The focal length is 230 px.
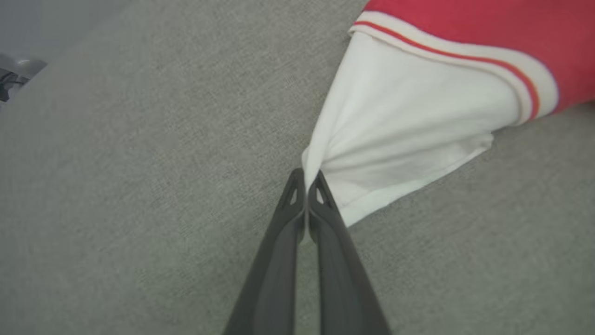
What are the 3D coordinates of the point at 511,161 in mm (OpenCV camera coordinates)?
(120, 1, 122)

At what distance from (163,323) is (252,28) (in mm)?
200

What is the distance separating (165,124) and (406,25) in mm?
168

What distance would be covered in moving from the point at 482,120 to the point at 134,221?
8.53 inches

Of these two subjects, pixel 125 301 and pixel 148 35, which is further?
pixel 148 35

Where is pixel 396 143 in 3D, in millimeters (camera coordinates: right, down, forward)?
(54, -9, 121)

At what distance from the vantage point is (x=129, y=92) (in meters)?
0.165

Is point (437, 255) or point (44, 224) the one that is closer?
point (437, 255)

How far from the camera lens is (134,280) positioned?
0.456ft

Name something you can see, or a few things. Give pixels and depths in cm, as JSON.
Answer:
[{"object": "pinched white sleeve", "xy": [409, 117], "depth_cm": 12.1}]

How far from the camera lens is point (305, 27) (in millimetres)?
153

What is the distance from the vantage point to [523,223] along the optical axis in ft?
0.387

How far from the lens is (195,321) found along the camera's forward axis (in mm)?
130

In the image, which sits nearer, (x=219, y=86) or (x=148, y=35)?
(x=219, y=86)

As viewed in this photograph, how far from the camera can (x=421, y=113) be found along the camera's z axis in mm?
121

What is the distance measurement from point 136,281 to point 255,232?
0.084m

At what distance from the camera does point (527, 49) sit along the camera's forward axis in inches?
4.72

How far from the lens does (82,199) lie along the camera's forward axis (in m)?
0.155
